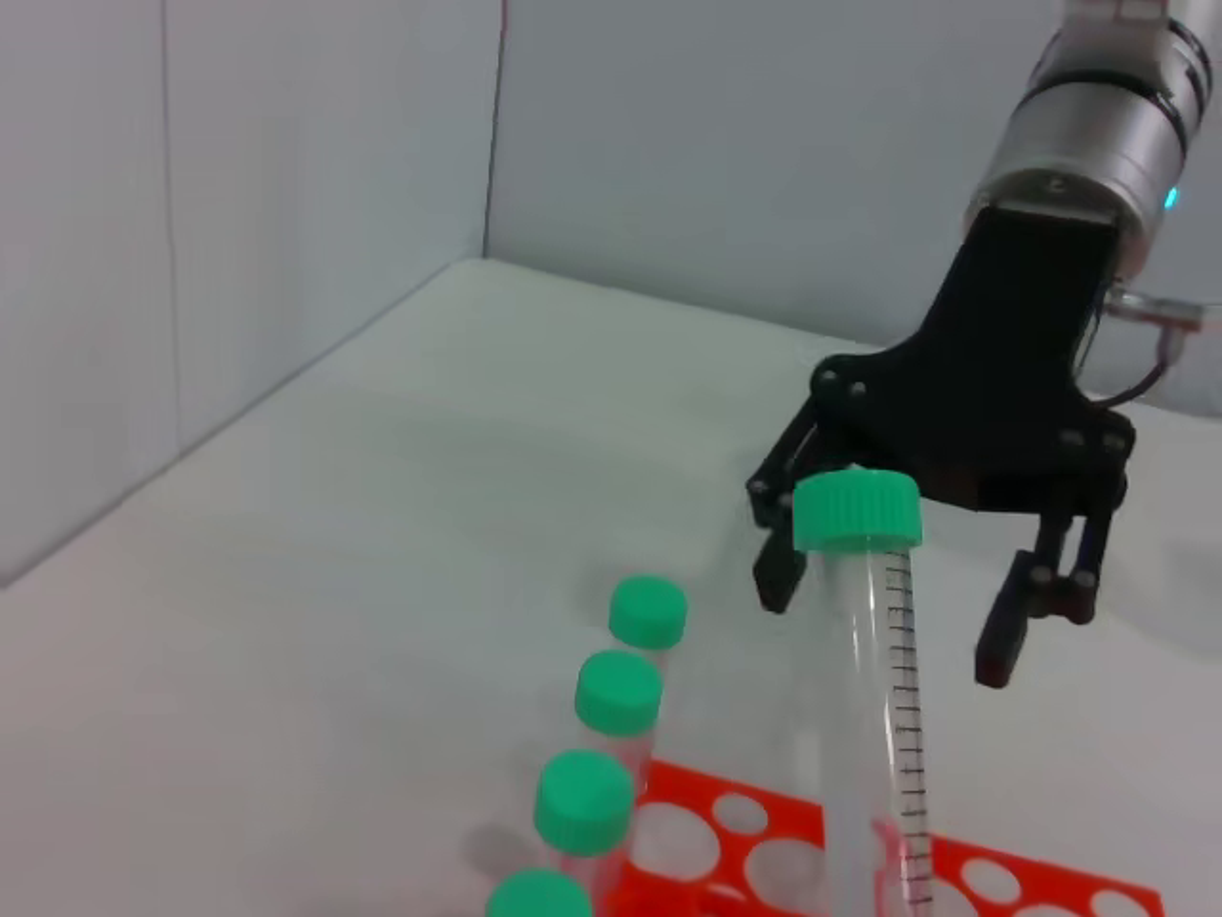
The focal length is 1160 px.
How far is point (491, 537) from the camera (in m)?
0.544
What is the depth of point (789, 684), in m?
0.480
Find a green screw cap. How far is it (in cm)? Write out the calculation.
Position in the image: (583, 803)
Opposite edges: (575, 855), (592, 752)
Span in pixels = sqrt((592 - 575)^2 + (855 - 752)^2) = 104 px
Real span: about 2.2 cm
Distance = focal length * real span / span in pixels = 1160 * 2.2 / 104 = 24.5 cm
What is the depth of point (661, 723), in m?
0.449
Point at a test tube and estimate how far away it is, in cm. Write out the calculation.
Position in the image: (617, 702)
Opposite edges: (577, 713), (654, 726)
Span in pixels = sqrt((654 - 577)^2 + (726 - 713)^2) = 78 px
Real span: about 1.9 cm
Distance = focal length * real span / span in pixels = 1160 * 1.9 / 78 = 28.3 cm
